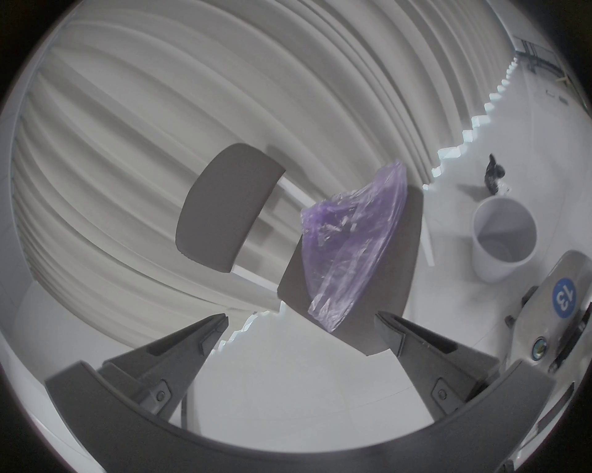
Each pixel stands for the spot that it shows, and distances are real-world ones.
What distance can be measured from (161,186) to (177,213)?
0.444 feet

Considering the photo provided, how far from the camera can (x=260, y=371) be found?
888 millimetres

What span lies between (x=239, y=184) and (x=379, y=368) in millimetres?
849

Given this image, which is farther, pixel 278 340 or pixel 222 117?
pixel 278 340

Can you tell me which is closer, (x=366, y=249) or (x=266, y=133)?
(x=366, y=249)

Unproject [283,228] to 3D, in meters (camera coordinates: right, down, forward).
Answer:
(-0.052, -0.042, 0.739)

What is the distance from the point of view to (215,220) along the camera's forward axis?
16.20 inches

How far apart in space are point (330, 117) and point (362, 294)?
0.588 metres

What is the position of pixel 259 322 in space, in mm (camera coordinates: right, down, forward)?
(-291, 701, 1200)

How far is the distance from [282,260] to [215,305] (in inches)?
27.52

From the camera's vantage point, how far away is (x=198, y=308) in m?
1.023

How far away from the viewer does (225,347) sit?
1.339 metres

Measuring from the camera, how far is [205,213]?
0.400 meters

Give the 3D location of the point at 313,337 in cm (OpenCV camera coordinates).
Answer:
(10.1, 54.9, 78.5)

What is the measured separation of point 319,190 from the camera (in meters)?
0.690

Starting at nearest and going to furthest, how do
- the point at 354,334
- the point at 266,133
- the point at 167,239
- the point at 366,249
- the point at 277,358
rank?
the point at 354,334 < the point at 366,249 < the point at 266,133 < the point at 167,239 < the point at 277,358

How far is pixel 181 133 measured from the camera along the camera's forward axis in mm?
422

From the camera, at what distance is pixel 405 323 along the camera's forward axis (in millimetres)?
67

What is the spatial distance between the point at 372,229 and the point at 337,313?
0.182 metres

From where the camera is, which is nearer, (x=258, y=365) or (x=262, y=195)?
(x=262, y=195)

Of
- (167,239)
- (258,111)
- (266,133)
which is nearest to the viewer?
(258,111)

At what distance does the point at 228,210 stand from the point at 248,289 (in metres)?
0.639

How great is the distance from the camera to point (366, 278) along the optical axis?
283 mm
